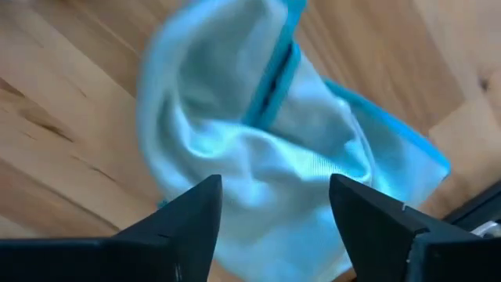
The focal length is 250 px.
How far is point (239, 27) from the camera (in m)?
0.124
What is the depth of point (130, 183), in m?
0.175
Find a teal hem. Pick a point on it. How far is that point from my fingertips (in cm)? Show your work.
Where the fingertips would meet: pixel (280, 185), depth ≈ 10.9 cm
Teal hem: pixel (345, 93), depth ≈ 16.0 cm
Forward = object depth − fingertip depth = 16.0 − 10.9 = 5.1 cm
Right of the fingertips ≈ 4.6 cm
Down from the fingertips ≈ -4.9 cm
Distance = √(forward² + right² + down²) = √(5.1² + 4.6² + (-4.9)²) = 8.4 cm
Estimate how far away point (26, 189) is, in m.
0.168
